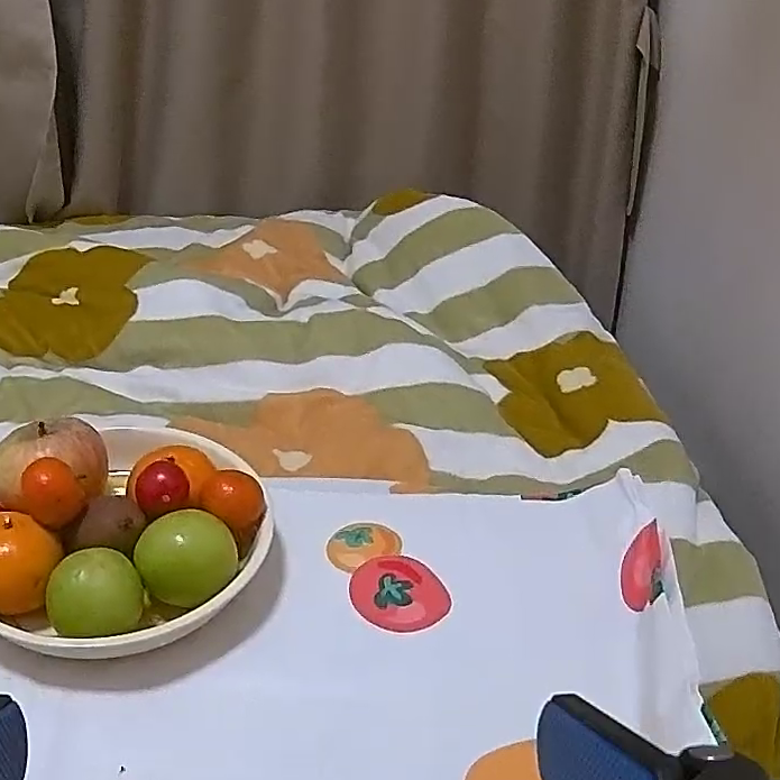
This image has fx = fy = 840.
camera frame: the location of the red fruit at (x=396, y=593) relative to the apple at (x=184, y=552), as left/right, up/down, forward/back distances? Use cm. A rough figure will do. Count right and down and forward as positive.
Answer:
+12, +3, +5
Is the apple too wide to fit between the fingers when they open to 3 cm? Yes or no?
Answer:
Yes
